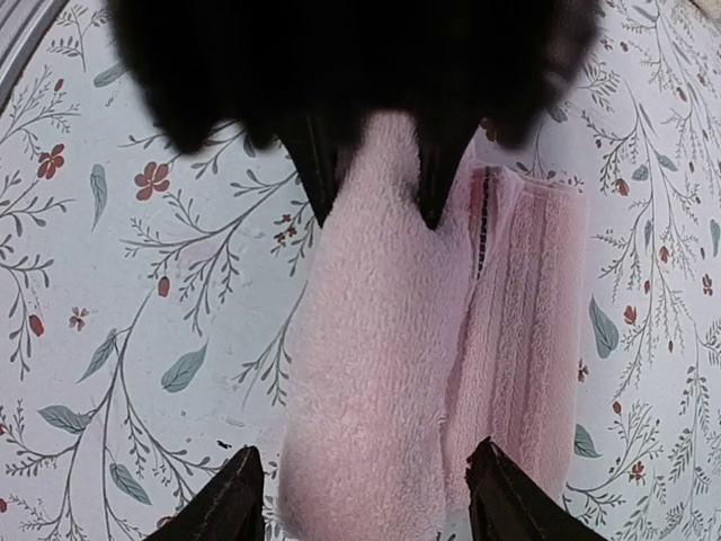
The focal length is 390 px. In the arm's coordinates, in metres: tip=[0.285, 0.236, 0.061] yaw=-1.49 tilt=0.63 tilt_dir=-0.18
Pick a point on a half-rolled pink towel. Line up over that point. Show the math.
Half-rolled pink towel: pixel (386, 299)
Where the gripper would land: (363, 458)
Offset right in the picture ≈ 0.010 m
Offset up in the picture ≈ 0.045 m
Picture right, in the arm's axes = (cos(yaw), sin(yaw)) = (cos(-1.49), sin(-1.49)) = (0.081, -0.997)
Picture up, in the arm's axes = (-sin(yaw), cos(yaw)) = (0.997, 0.081)
Move = offset right * picture right + offset up * picture up = 0.010 * (0.081, -0.997) + 0.045 * (0.997, 0.081) = (0.046, -0.006) m
Goal = tip + move = (0.285, 0.236) + (0.046, -0.006) = (0.331, 0.230) m
Length of the move = sqrt(0.046^2 + (-0.006)^2) = 0.046 m
Lined up to begin with (within 0.02 m)? 0.046 >= 0.02, so no
